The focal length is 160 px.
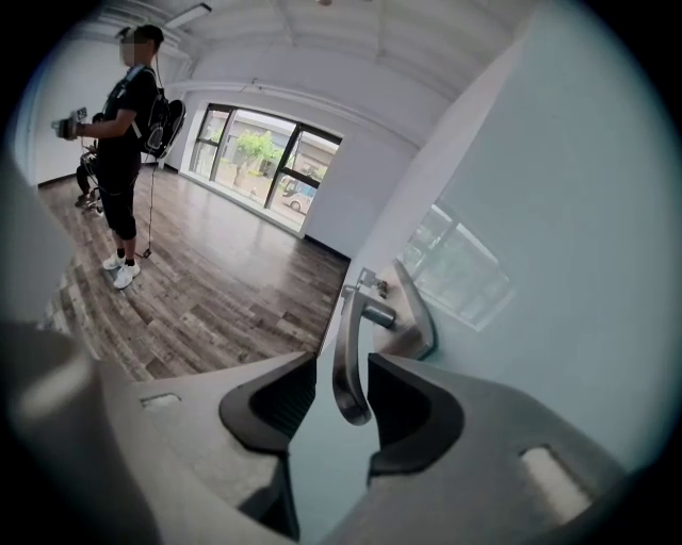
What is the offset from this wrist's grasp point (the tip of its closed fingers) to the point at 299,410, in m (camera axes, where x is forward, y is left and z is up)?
(-0.034, 0.017, -0.024)

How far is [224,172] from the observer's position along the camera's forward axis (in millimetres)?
2633

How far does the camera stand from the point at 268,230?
239.2 cm

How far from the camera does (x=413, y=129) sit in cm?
164.7

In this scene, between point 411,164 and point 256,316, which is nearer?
point 256,316

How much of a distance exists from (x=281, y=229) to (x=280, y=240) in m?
0.405

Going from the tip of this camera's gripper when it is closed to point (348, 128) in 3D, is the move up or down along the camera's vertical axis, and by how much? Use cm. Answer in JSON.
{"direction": "up", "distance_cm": 219.6}

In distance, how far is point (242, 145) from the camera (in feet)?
7.791

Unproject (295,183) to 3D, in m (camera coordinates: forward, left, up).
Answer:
(2.597, 0.842, 1.589)

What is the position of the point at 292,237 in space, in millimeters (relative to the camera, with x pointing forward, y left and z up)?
(2561, 833, 575)

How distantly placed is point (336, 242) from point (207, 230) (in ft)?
6.108

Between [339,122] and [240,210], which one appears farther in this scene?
[240,210]

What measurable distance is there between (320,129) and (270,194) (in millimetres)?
1443

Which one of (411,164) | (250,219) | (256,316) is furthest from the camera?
(250,219)

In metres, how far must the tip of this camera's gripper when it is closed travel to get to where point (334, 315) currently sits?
1.381

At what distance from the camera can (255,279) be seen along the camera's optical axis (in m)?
1.462

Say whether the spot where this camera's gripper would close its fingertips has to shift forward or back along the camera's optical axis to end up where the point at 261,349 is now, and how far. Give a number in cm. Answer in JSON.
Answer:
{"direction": "forward", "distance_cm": 86.9}

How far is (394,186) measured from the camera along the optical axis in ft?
6.952

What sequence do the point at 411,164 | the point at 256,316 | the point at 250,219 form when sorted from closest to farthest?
the point at 256,316 → the point at 411,164 → the point at 250,219

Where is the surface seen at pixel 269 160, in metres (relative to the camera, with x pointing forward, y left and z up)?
(2.464, 1.361, 2.075)

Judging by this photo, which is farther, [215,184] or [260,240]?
[215,184]

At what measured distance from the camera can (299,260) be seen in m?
2.127

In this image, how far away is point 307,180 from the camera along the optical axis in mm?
2527

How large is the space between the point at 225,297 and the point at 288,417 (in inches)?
55.76

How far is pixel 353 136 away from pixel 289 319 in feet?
8.409

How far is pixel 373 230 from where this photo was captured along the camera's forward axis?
212.9cm

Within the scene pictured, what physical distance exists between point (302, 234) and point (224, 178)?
7.406 feet
